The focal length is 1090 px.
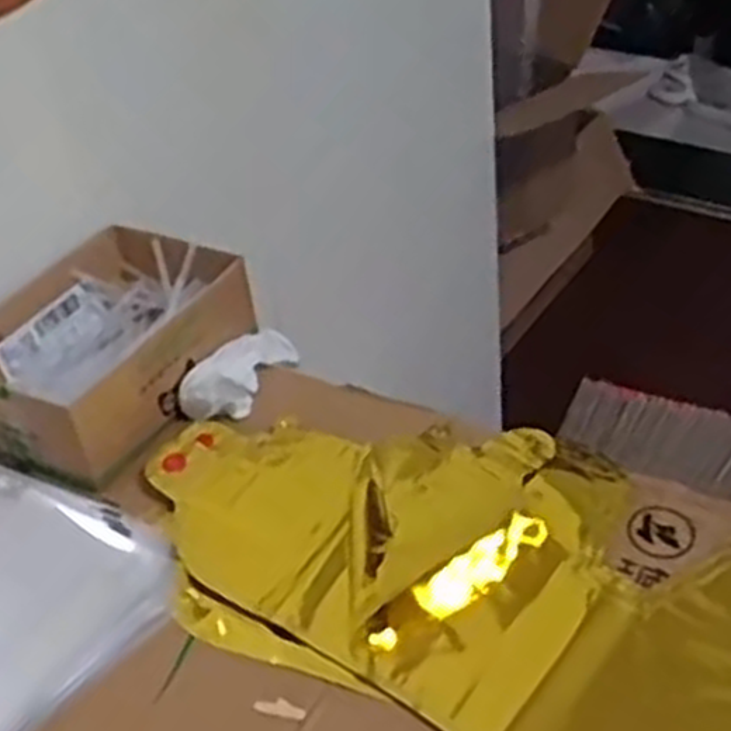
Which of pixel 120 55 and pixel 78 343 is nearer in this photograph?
pixel 78 343

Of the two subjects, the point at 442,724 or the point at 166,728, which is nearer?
the point at 442,724

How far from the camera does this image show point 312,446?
709 mm

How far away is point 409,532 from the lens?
64.8 centimetres

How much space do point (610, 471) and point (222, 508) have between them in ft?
0.80

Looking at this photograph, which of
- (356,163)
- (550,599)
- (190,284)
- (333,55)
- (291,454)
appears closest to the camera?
(550,599)

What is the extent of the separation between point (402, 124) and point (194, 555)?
0.99 meters

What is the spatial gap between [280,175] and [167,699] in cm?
105.2

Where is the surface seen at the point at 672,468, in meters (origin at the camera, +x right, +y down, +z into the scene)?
(0.296, 0.099, 1.047)

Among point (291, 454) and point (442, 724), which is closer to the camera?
point (442, 724)

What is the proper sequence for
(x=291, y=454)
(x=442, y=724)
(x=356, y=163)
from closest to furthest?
(x=442, y=724)
(x=291, y=454)
(x=356, y=163)

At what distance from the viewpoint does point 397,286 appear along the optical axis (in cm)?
174.8

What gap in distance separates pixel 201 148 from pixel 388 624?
108.3 centimetres

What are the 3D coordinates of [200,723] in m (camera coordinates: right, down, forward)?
(-0.098, 0.212, 0.665)

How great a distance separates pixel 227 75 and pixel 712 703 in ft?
3.70

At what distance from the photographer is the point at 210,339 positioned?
0.77 m

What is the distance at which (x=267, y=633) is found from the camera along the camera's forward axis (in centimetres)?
61.0

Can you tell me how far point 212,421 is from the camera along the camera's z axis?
74.4cm

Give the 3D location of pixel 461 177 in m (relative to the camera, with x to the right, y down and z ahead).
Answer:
(0.142, -0.278, 1.588)

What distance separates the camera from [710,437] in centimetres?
106.7

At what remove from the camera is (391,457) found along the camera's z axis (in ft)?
2.29

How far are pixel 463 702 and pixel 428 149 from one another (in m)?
1.11

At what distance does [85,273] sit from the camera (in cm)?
81.8
